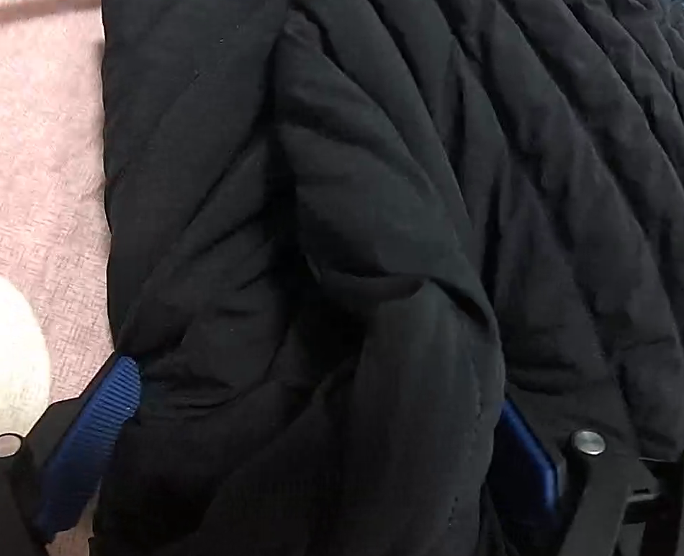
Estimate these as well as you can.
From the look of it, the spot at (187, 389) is 0.094 m from the camera.
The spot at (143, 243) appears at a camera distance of 0.098 m.
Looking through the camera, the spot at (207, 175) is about 0.100 m away.
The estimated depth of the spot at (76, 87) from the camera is 0.121 m.
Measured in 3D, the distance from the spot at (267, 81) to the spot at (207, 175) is 0.030 m.
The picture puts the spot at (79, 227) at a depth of 0.116 m.
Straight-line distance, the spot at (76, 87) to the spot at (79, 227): 0.052 m.
